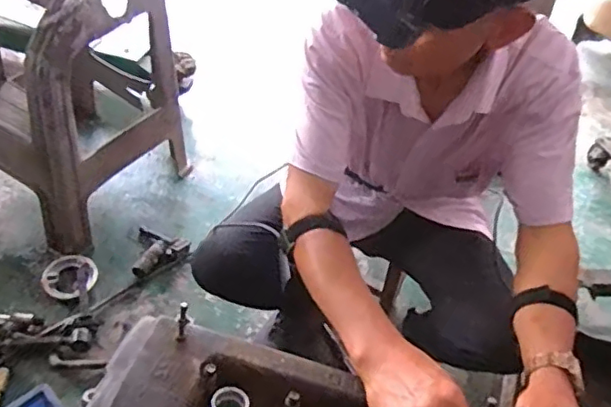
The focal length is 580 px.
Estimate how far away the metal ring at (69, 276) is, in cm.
131.0
